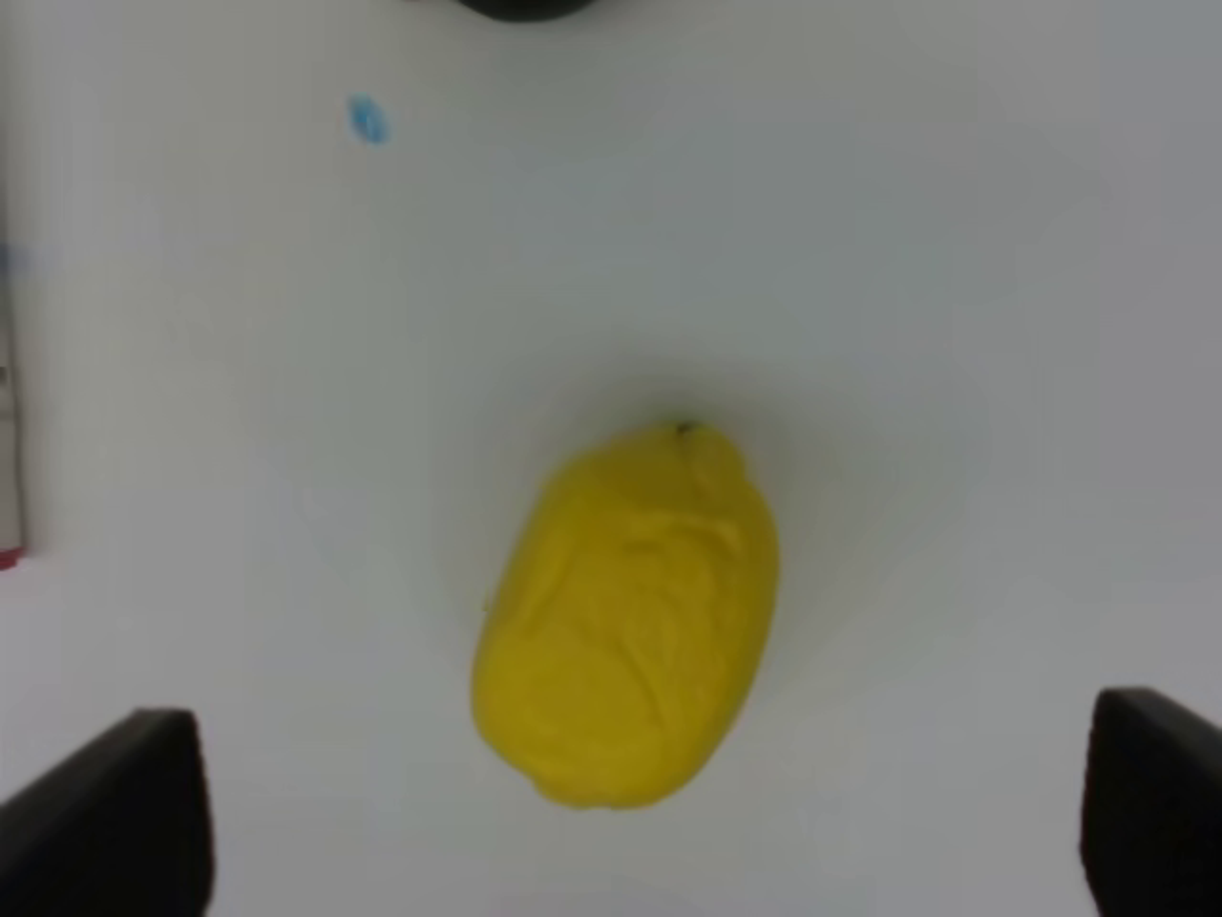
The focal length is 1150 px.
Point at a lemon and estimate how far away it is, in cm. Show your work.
Location: (629, 612)
Endpoints: (550, 799), (717, 432)
Apparent size = sqrt((717 - 550)^2 + (799 - 432)^2) = 403 px
Real size ≈ 8.9 cm
Distance = focal length * real size / apparent size = 1150 * 8.9 / 403 = 25.4 cm
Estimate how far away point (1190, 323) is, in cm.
28.2
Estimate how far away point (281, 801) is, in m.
0.297
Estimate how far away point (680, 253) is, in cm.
28.0
